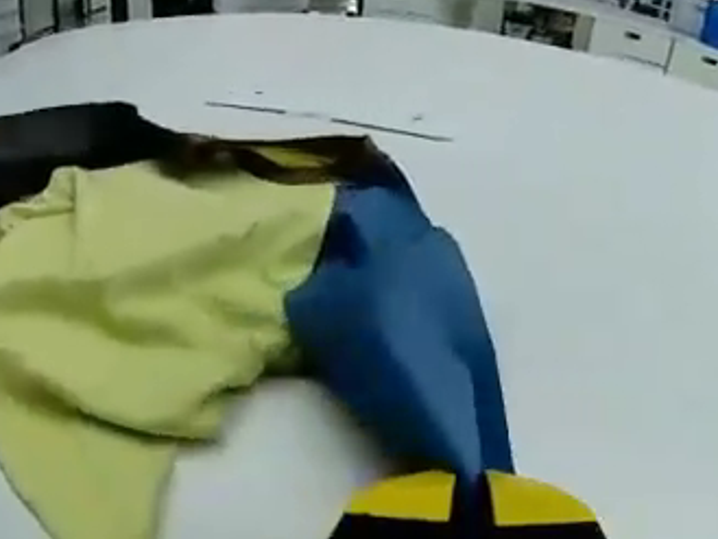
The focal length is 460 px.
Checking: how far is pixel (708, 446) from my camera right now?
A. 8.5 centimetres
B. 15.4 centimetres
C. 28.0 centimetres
B. 15.4 centimetres
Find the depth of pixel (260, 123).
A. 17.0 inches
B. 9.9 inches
A. 17.0 inches
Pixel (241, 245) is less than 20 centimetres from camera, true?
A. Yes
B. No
B. No
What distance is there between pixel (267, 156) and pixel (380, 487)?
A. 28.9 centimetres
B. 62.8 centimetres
A. 28.9 centimetres
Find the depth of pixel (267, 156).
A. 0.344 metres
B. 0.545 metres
A. 0.344 metres
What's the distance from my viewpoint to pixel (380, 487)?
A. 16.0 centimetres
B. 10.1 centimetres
B. 10.1 centimetres
